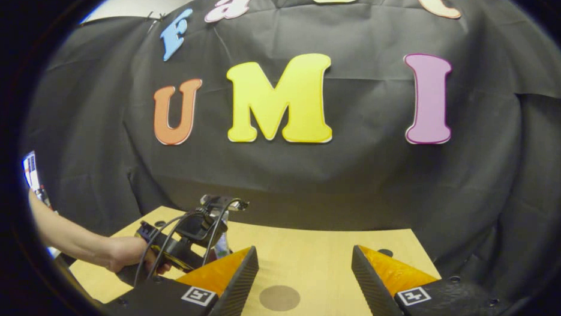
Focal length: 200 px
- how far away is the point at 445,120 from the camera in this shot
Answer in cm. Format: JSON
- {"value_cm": 38.2}
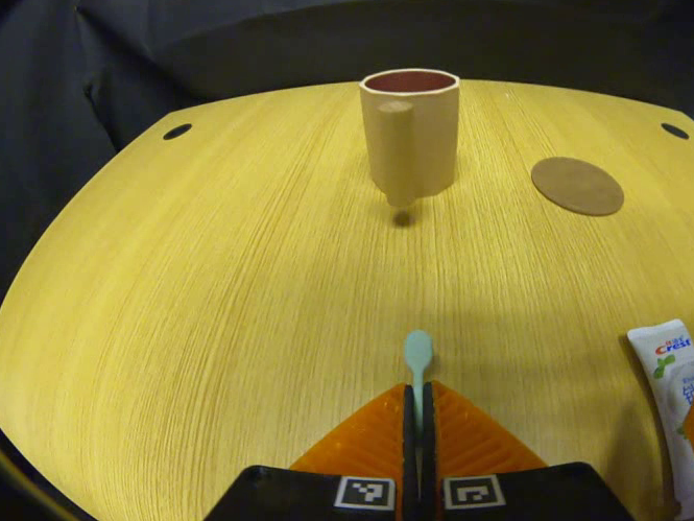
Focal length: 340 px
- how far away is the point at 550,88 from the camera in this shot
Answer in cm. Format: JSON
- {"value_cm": 39.5}
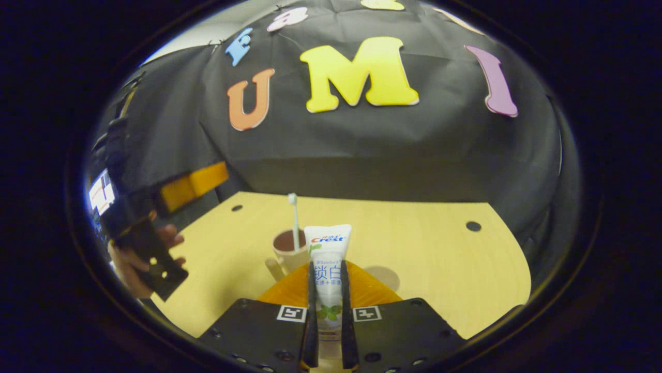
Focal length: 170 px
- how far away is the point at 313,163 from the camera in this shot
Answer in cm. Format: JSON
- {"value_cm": 52.9}
